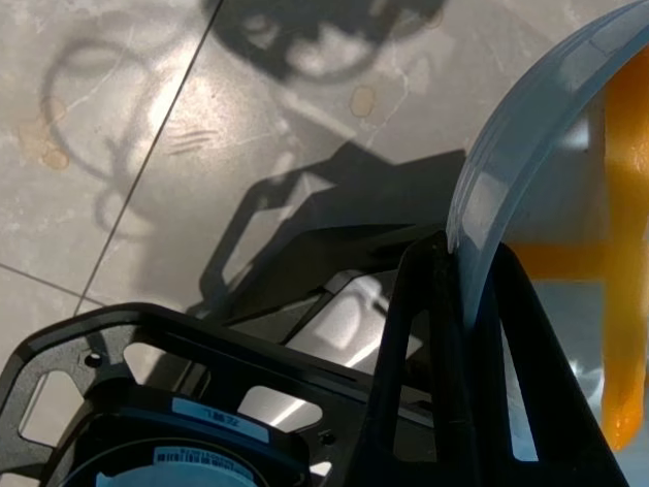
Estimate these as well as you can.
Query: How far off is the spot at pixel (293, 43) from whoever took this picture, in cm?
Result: 70.2cm.
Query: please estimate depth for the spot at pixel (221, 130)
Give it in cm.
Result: 73.6cm.
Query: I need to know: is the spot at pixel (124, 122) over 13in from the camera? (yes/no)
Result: Yes.
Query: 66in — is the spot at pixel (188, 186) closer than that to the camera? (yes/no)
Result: Yes.
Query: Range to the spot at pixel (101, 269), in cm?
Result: 79.8cm.
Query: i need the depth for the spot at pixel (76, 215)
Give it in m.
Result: 0.768m.
